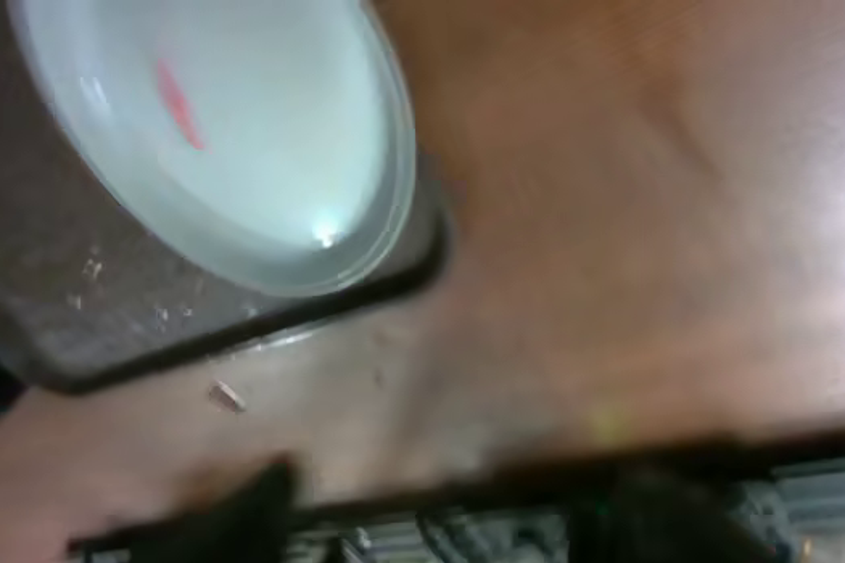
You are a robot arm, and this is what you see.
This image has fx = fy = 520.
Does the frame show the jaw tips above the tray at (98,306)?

No

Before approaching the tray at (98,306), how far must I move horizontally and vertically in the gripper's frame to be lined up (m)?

Left: 0.256 m, then down: 0.091 m

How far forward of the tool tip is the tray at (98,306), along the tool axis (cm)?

25.1 cm

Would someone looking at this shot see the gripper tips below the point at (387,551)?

No

